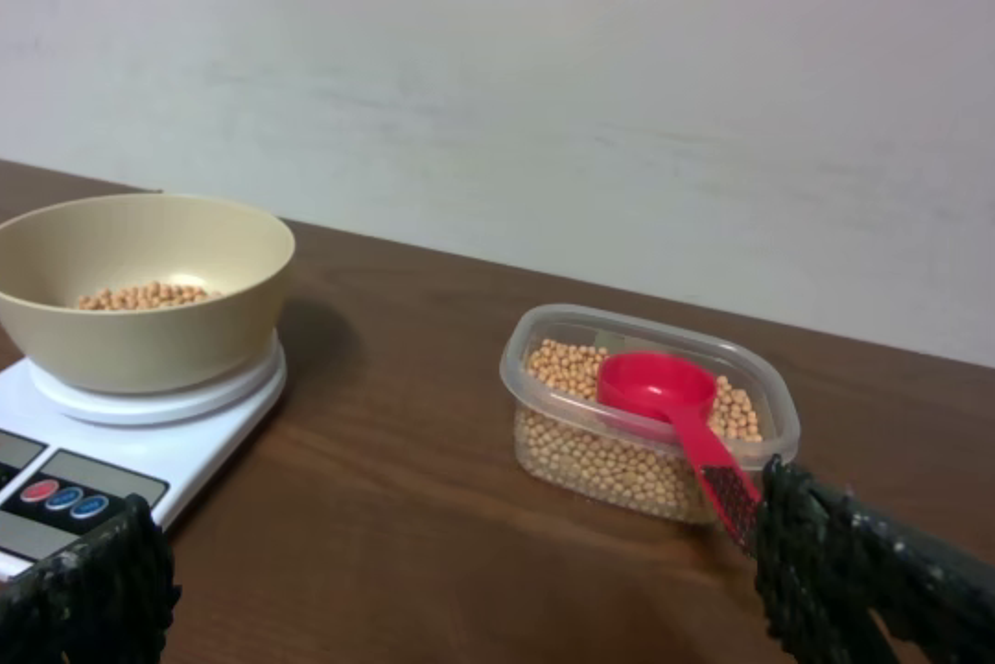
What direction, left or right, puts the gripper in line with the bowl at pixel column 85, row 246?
Left, that's it.
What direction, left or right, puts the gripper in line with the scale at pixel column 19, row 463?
Left, that's it.
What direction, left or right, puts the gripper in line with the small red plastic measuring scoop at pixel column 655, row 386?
Right, that's it.
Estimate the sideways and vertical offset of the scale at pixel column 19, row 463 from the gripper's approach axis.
The gripper should go 21.1cm to the left and 11.2cm down.
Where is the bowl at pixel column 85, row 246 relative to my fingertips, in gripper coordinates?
The hand-frame displacement from the fingertips to the bowl at pixel column 85, row 246 is 23.2cm to the left, 3.9cm down and 29.7cm forward.
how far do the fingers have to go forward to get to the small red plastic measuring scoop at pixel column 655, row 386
I'd say 22.7cm.
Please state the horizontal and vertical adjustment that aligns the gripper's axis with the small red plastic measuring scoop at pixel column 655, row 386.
You'd move 12.1cm to the right and 10.1cm down.
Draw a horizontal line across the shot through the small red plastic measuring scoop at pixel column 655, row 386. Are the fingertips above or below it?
In the shot, the fingertips are below the small red plastic measuring scoop at pixel column 655, row 386.
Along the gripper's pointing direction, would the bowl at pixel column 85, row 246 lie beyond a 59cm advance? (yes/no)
no
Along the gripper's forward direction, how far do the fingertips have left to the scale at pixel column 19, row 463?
Around 16.7cm to go.
